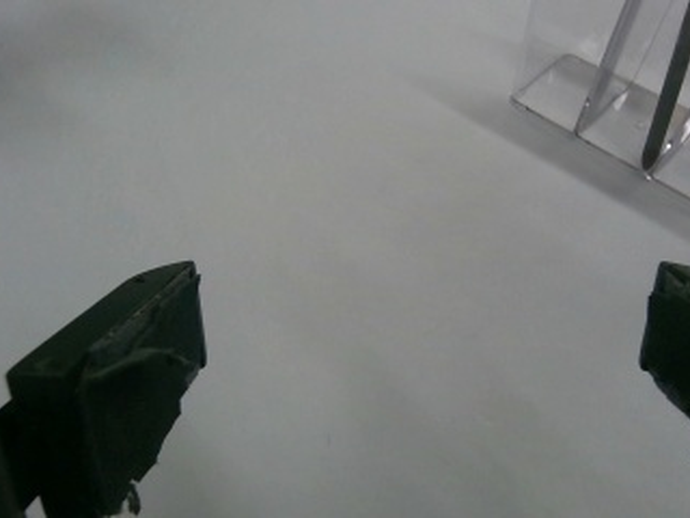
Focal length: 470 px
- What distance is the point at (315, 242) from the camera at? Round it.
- Around 22cm.
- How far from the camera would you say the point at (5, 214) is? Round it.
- That's 25cm.
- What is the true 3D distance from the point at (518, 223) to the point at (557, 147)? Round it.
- About 5cm.
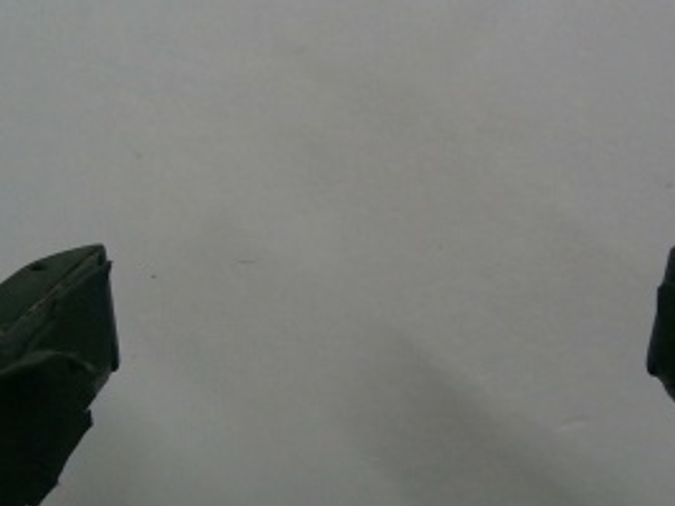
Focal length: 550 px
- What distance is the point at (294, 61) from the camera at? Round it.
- Around 20cm.
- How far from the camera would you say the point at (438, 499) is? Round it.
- That's 13cm.
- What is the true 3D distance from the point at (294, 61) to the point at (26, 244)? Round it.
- About 11cm.
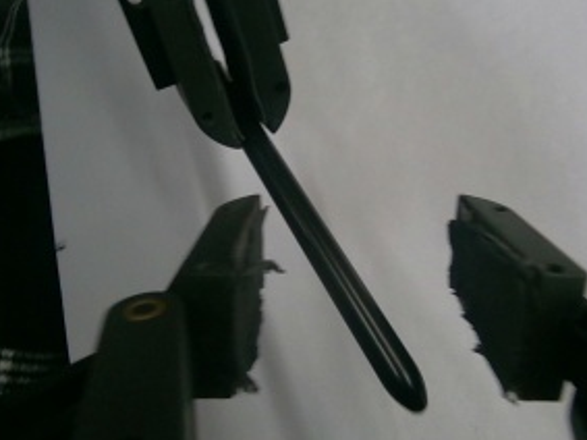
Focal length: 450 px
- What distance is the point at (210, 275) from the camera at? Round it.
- Around 7cm.
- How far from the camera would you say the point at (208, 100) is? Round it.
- That's 10cm.
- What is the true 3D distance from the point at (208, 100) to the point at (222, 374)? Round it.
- About 6cm.
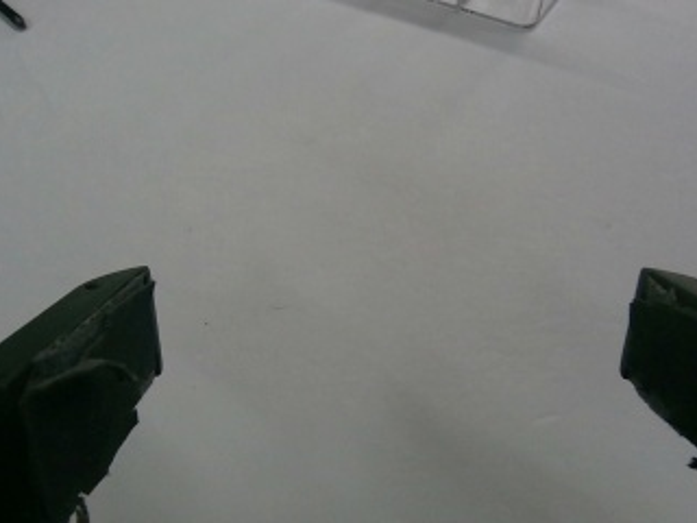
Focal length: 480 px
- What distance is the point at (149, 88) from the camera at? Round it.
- Around 25cm.
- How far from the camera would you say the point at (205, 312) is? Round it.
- That's 18cm.
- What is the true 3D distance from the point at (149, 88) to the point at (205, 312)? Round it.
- About 14cm.
